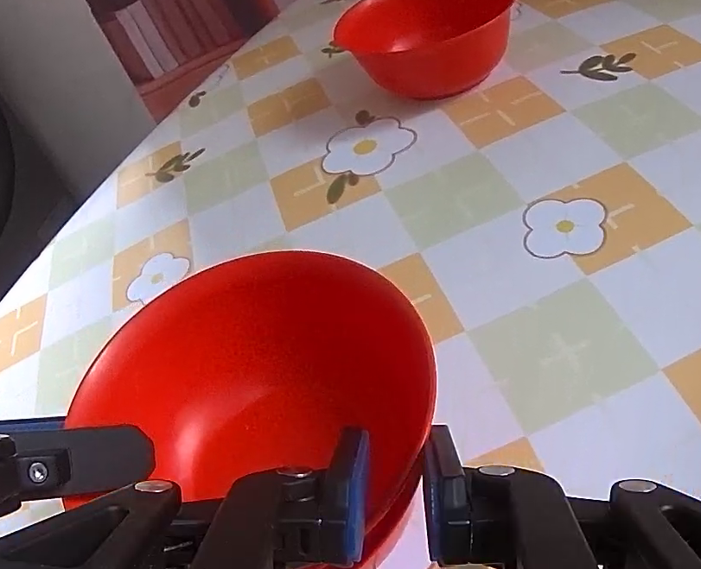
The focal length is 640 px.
Looking through the camera, the surface at (631, 501) is about 8 cm away.
The distance from the camera to the surface at (656, 131) is 30 cm.
Seen from the camera, of the surface at (222, 258) and the surface at (79, 46) the further one is the surface at (79, 46).
The distance between the lens and the surface at (22, 301) is 41 cm.
In camera coordinates, the surface at (151, 251) has a depth of 39 cm.
The estimated distance from the surface at (79, 46) to the surface at (631, 501) is 132 cm.
